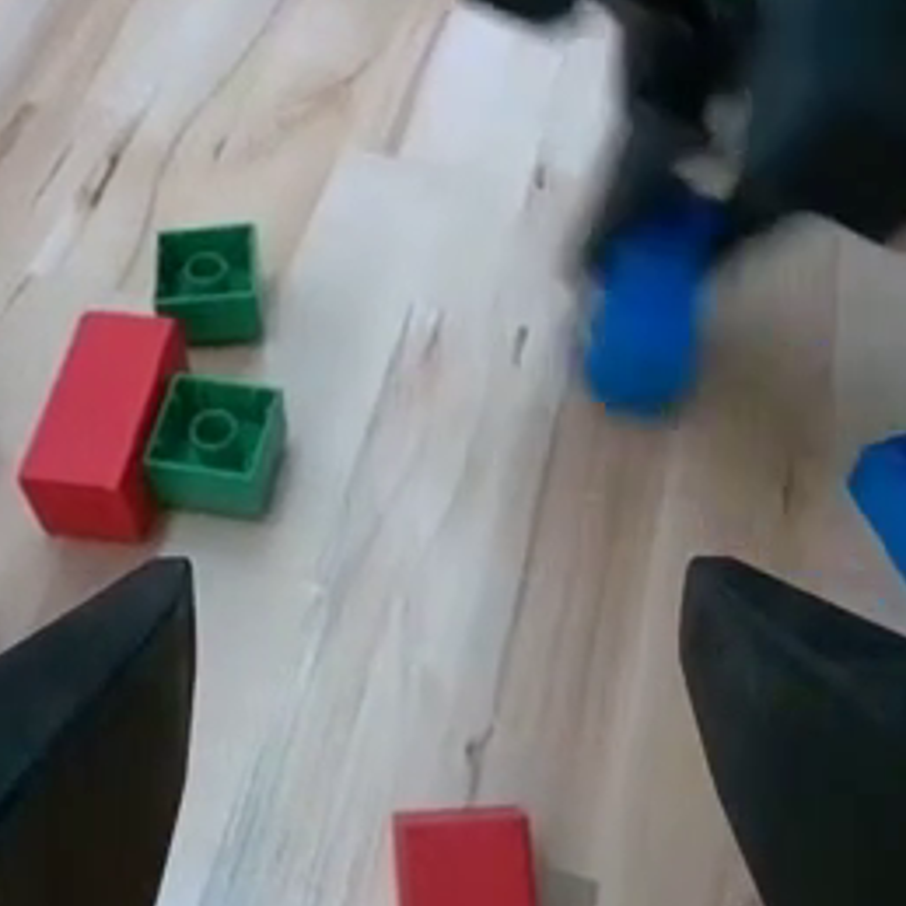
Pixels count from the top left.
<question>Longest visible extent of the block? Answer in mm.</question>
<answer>63</answer>
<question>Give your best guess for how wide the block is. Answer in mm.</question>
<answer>31</answer>
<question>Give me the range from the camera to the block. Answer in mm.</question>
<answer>319</answer>
